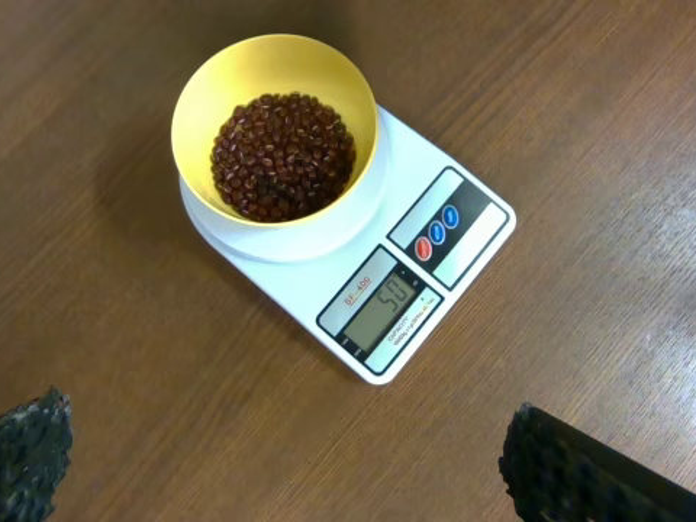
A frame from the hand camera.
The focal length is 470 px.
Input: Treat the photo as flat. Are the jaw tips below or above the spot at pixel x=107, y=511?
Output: Above.
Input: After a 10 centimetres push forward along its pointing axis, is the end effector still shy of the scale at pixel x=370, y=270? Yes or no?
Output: Yes.
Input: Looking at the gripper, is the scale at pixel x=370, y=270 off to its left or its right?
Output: right
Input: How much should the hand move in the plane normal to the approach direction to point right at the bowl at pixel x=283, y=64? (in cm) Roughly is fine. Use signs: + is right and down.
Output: -1, -5
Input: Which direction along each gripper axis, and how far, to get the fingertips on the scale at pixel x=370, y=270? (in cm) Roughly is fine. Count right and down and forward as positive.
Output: 5, 7, 21
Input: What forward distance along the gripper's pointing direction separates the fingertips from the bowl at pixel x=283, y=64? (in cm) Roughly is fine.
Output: 25
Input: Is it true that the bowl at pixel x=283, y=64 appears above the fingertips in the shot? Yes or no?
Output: Yes.
